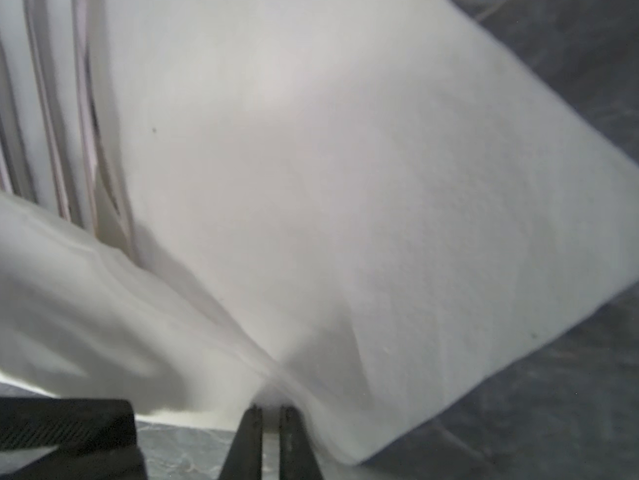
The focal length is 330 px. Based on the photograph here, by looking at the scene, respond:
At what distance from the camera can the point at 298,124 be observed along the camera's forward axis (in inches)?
2.74

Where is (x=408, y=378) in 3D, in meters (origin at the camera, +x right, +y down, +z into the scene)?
(0.020, 0.031, 0.083)

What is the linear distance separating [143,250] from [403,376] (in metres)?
0.073

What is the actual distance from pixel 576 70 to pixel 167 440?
0.463ft

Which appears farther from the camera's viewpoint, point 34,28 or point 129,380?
point 129,380

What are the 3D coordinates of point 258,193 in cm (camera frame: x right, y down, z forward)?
(-1.4, -1.0, 7.5)

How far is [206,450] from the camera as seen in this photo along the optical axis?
10.6cm

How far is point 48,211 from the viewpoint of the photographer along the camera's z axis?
3.57 inches

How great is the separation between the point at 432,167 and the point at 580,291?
3.5 centimetres

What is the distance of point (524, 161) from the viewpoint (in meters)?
0.067

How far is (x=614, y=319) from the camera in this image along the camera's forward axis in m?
0.073

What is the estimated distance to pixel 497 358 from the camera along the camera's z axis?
0.078 metres

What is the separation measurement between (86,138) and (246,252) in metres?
0.052

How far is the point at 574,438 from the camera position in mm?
82

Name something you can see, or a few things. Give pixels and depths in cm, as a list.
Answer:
- paper napkin [354,183]: 7.2 cm
- utensils [49,107]: 8.0 cm

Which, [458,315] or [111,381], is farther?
[111,381]

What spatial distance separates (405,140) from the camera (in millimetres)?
68
